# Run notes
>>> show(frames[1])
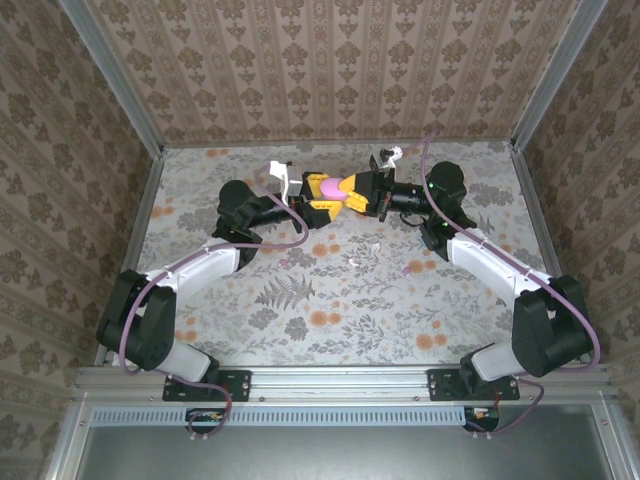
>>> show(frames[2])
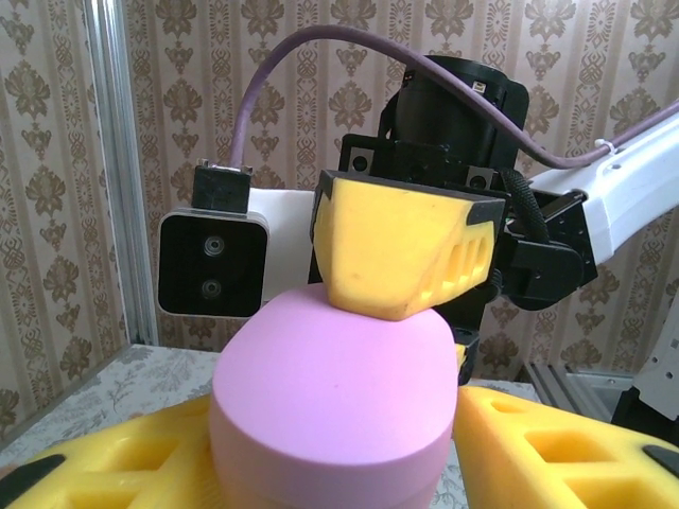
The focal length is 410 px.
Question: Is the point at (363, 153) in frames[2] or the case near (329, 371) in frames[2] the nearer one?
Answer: The case near (329, 371) in frames[2]

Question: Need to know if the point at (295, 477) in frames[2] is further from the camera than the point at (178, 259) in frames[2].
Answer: No

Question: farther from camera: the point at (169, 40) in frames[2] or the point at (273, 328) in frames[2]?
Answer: The point at (169, 40) in frames[2]

